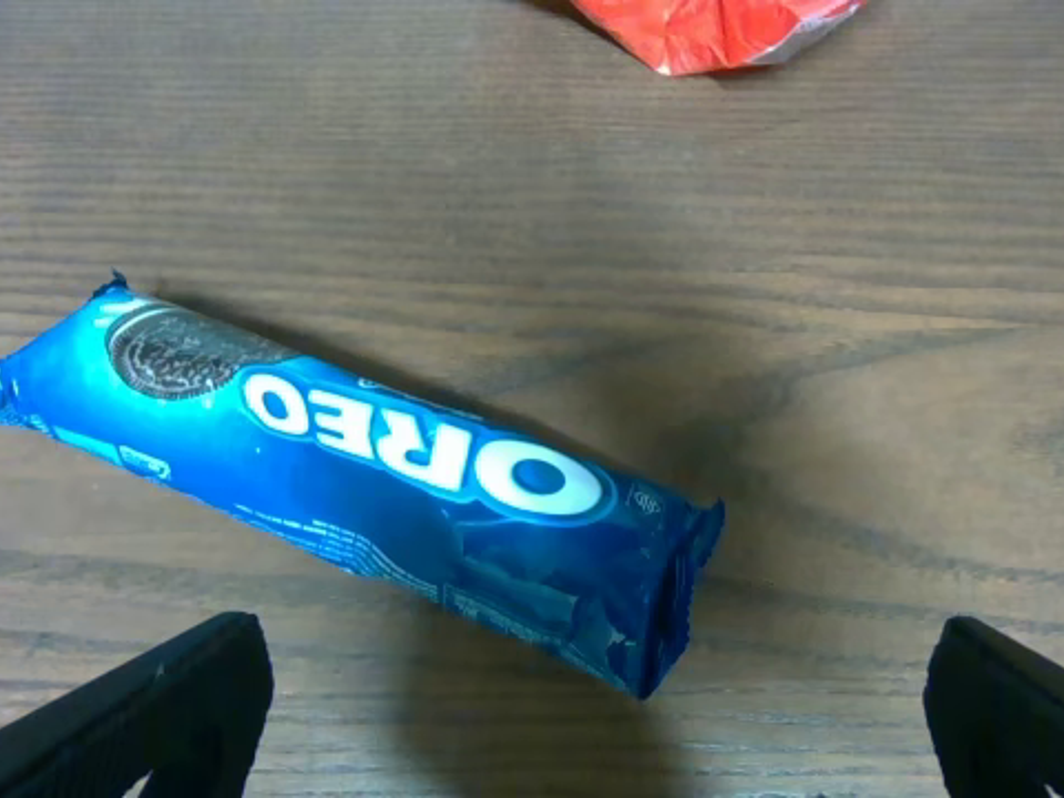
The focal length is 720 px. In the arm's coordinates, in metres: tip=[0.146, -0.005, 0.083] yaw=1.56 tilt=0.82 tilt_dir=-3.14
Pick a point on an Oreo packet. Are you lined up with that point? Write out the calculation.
Oreo packet: at (555, 546)
Where the gripper would land if lowered straight down: (590, 661)
Error right in the picture ≈ -0.007 m
Error up in the picture ≈ 0.024 m
Picture right, in the arm's axes = (cos(yaw), sin(yaw)) = (cos(1.56), sin(1.56)) = (0.011, 1.000)
Picture up, in the arm's axes = (-sin(yaw), cos(yaw)) = (-1.000, 0.011)
Move = error right × picture right + error up × picture up = -0.007 × (0.011, 1.000) + 0.024 × (-1.000, 0.011) = (-0.024, -0.007) m
Target = tip + move = (0.146, -0.005) + (-0.024, -0.007) = (0.122, -0.012) m
Distance to move = √((-0.024)² + (-0.007)²) = 0.025 m
Lined up (within 0.02 m)? 0.025 ≥ 0.02, so no
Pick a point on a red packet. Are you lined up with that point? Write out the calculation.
Red packet: at (692, 36)
Where the gripper would land if lowered straight down: (590, 661)
Error right in the picture ≈ 0.032 m
Error up in the picture ≈ 0.195 m
Picture right, in the arm's axes = (cos(yaw), sin(yaw)) = (cos(1.56), sin(1.56)) = (0.011, 1.000)
Picture up, in the arm's axes = (-sin(yaw), cos(yaw)) = (-1.000, 0.011)
Move = error right × picture right + error up × picture up = 0.032 × (0.011, 1.000) + 0.195 × (-1.000, 0.011) = (-0.195, 0.034) m
Target = tip + move = (0.146, -0.005) + (-0.195, 0.034) = (-0.049, 0.029) m
Distance to move = √((-0.195)² + 0.034²) = 0.198 m
Lined up (within 0.02 m)? 0.198 ≥ 0.02, so no
